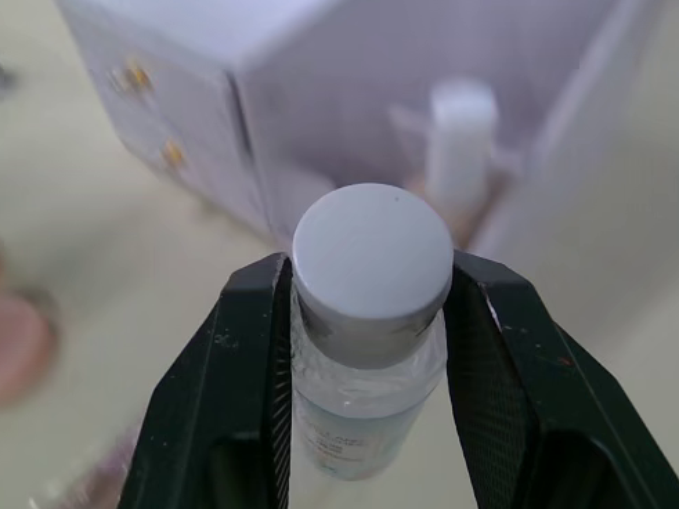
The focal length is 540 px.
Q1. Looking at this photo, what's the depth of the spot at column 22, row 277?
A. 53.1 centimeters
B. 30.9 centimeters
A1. B.

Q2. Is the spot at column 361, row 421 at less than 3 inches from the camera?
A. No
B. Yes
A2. A.

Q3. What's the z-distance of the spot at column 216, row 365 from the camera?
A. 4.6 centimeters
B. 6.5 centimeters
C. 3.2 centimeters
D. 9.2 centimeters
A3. B.

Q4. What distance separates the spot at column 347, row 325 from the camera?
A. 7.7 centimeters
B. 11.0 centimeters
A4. A.

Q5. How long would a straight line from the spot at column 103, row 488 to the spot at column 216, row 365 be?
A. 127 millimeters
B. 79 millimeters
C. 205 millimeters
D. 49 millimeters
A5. C.

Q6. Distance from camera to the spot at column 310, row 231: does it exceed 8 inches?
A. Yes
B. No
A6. B.

